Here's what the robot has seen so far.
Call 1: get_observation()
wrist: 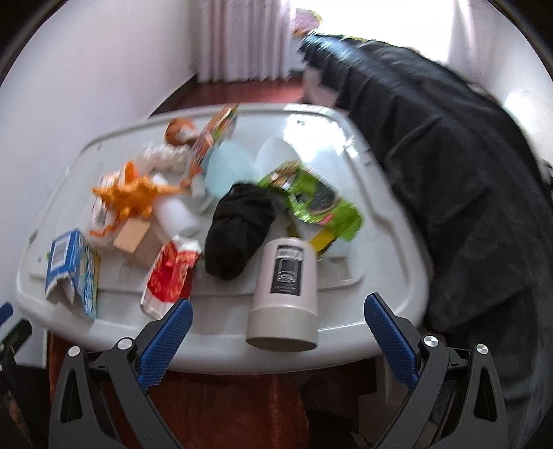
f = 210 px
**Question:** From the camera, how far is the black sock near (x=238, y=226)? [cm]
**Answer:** 16.7 cm

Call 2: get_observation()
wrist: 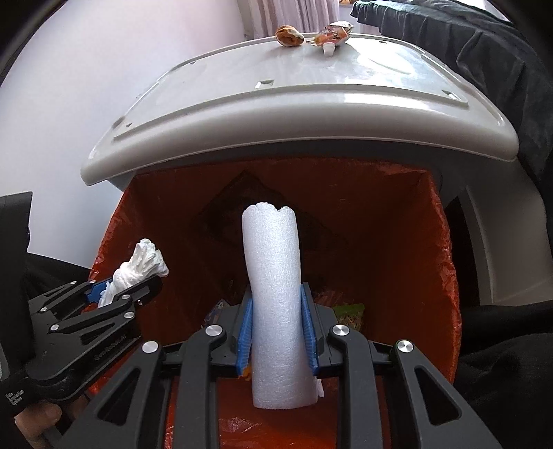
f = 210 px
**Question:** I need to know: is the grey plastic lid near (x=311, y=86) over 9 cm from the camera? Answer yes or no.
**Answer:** Yes

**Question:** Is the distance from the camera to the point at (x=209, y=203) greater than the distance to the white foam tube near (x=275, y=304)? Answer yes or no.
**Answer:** Yes

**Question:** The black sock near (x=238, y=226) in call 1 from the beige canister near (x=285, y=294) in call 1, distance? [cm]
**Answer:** 6.7 cm

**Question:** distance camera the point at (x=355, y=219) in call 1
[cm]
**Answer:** 18.3 cm

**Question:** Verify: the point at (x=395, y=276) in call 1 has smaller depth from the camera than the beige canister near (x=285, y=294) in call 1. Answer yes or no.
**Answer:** No

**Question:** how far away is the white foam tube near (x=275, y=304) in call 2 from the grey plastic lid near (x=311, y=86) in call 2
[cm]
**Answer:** 19.9 cm

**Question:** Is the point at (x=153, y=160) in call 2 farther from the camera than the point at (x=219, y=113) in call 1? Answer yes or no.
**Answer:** No

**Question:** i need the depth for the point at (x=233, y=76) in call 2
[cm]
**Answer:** 22.9 cm

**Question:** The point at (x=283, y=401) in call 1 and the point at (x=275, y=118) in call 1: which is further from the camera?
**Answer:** The point at (x=275, y=118) in call 1

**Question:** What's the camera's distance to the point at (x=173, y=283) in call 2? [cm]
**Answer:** 30.0 cm

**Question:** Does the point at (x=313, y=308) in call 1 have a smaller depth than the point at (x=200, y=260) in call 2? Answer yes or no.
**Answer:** Yes

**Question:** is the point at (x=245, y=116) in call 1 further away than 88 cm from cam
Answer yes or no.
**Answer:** No

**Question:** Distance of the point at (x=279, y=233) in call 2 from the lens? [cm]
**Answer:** 12.1 cm

